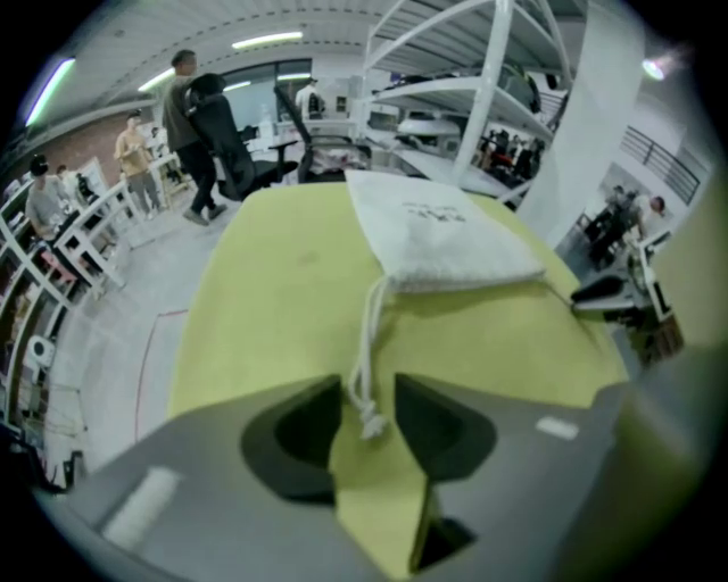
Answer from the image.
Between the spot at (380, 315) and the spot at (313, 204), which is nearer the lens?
spot at (380, 315)

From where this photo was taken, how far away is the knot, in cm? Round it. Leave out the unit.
9

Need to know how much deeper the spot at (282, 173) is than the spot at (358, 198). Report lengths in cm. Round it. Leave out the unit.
76

